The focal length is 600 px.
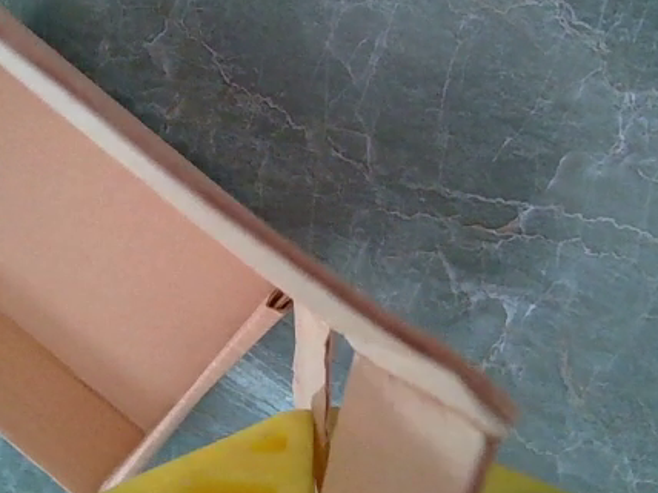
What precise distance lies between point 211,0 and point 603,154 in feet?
0.444

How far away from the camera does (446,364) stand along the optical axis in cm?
5.3

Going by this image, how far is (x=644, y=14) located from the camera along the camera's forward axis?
0.558 feet

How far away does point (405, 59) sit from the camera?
0.187 metres

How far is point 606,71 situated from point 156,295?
6.58 inches

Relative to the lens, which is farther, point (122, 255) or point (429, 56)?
point (122, 255)

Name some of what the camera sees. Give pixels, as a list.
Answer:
- thin upright card wall (309, 369)

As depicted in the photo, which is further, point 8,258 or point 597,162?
point 8,258

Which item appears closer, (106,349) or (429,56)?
(429,56)

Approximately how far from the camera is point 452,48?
0.183m

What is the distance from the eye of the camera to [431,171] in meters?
0.194

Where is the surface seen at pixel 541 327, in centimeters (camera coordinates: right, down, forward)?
(6.9, 2.6, 19.8)

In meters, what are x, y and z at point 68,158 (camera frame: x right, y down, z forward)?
(-0.093, -0.031, 0.211)

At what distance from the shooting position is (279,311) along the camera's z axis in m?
0.173

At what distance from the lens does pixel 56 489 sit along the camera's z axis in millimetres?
261

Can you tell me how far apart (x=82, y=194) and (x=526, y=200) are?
0.153 metres

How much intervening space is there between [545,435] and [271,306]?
106mm

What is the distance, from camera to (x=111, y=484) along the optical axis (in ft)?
0.690
